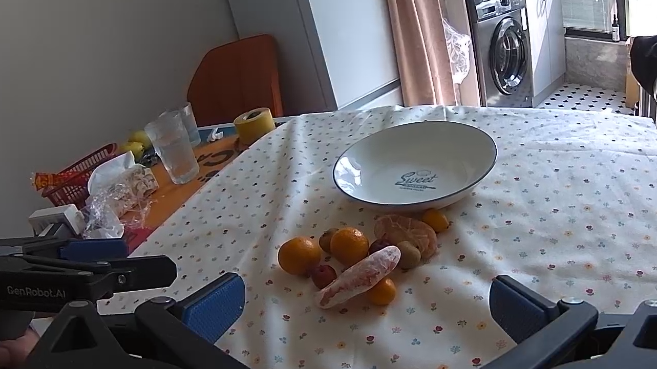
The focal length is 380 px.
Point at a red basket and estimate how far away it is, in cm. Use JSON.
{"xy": [71, 192], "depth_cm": 66.3}
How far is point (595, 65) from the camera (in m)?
2.401
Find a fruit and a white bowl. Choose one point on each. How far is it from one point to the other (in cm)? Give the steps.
Fruit: pixel (298, 254), depth ≈ 37.4 cm
White bowl: pixel (415, 167), depth ≈ 51.7 cm
Offset across the image ≈ 16.4 cm
Depth offset = 51.7 - 37.4 = 14.3 cm
Total distance = sqrt(offset across the image^2 + depth offset^2) = sqrt(16.4^2 + 14.3^2) = 21.8 cm
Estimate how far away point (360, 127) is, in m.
0.699
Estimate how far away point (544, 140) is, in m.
0.514
